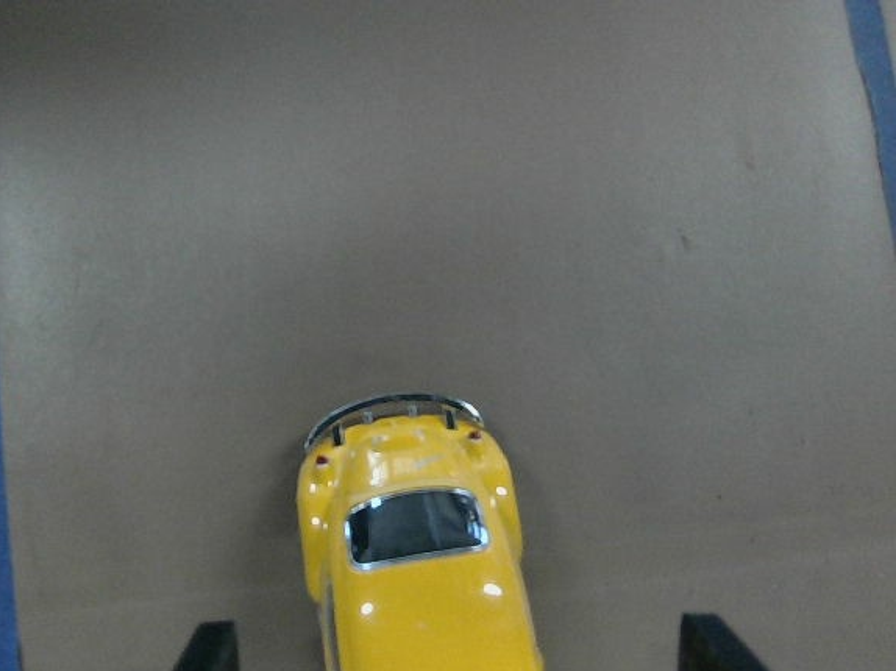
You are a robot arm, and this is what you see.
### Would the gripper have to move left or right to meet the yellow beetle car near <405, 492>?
Left.

